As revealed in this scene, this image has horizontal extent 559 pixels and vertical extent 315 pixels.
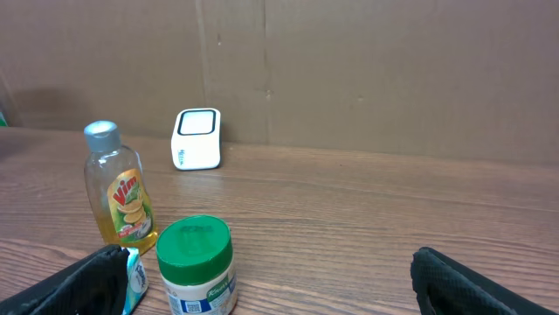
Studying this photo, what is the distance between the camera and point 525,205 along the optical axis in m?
0.43

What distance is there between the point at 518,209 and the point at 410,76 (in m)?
0.28

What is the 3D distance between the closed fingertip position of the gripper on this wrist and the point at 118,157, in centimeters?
27.3

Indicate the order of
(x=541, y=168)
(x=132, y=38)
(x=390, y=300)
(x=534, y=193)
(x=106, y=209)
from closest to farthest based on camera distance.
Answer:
1. (x=390, y=300)
2. (x=106, y=209)
3. (x=534, y=193)
4. (x=541, y=168)
5. (x=132, y=38)

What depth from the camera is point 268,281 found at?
311 millimetres

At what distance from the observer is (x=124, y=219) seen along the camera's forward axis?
31.9cm

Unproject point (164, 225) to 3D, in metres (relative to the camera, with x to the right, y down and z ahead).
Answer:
(-0.159, 0.097, 0.400)

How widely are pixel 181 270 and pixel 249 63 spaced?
464 millimetres

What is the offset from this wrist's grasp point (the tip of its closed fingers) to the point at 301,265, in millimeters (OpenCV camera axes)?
(29, 93, 236)

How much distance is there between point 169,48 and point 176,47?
0.02 metres

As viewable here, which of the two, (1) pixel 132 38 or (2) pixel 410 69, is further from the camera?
(1) pixel 132 38

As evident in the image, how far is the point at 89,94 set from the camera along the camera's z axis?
2.394 feet

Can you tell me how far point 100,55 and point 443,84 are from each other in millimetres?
752

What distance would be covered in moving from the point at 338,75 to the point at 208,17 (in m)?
0.29

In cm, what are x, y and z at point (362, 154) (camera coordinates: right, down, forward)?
(18.1, -0.4, 59.8)

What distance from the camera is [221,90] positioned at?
0.63 m

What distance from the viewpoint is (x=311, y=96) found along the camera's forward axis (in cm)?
59.0

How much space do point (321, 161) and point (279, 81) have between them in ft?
0.61

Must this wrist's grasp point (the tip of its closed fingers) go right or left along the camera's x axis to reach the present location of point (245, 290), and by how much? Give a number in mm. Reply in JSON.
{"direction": "left", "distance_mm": 33}

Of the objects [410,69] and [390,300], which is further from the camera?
[410,69]

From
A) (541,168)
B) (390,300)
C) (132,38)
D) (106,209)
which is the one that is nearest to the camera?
(390,300)

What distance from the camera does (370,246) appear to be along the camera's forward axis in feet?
1.17

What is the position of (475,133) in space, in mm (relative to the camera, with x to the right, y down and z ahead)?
(384, -44, 544)

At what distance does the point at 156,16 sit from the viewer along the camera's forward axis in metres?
0.60

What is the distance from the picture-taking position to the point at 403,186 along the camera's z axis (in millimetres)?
479

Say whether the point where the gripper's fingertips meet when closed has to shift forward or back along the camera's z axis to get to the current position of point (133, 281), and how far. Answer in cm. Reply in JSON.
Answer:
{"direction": "forward", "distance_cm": 18.1}

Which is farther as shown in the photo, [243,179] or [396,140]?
[396,140]
